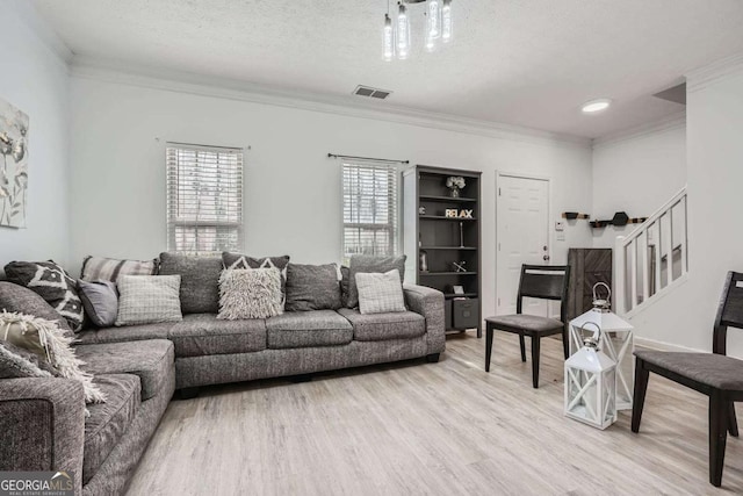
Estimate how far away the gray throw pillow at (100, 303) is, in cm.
237.3
